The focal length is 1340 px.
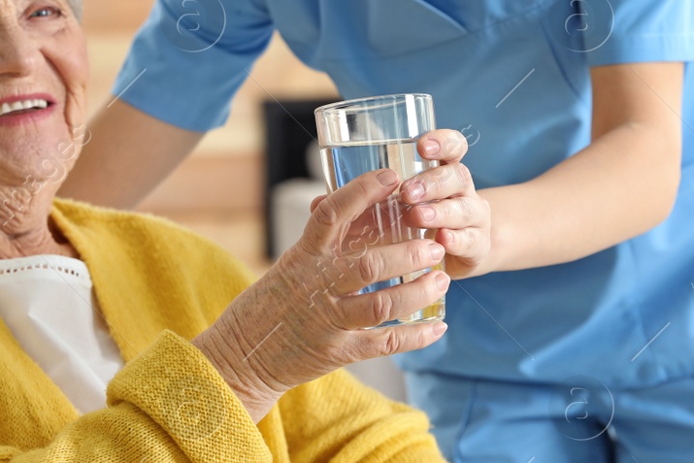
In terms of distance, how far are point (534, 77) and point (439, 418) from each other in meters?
0.36

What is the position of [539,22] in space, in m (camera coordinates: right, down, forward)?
(0.17, -0.19, 1.21)

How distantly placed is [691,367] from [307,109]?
9.05ft

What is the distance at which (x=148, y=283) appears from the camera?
1.25 m

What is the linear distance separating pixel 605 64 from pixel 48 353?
0.54 m

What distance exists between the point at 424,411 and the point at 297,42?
0.40m

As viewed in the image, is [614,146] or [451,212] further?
[614,146]

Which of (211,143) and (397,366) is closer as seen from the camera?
(397,366)

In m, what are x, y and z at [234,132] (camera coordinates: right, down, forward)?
(-0.33, -0.29, 3.90)

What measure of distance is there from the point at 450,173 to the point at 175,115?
1.93ft

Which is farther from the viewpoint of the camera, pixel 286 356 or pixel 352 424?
pixel 352 424

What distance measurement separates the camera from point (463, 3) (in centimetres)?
124

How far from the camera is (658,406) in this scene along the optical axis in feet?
4.11

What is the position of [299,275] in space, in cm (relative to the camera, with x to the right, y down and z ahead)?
(-3, 3, 90)

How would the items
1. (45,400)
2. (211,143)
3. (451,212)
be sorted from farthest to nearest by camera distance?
(211,143) > (45,400) > (451,212)

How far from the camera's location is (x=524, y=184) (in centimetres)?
103

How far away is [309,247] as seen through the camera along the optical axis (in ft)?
2.92

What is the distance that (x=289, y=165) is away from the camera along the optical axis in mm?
3917

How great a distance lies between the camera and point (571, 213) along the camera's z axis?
1050mm

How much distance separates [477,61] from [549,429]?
36 cm

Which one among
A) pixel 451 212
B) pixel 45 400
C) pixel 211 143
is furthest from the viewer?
pixel 211 143

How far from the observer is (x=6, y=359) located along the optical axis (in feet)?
3.57

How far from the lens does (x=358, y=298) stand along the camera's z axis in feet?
2.90
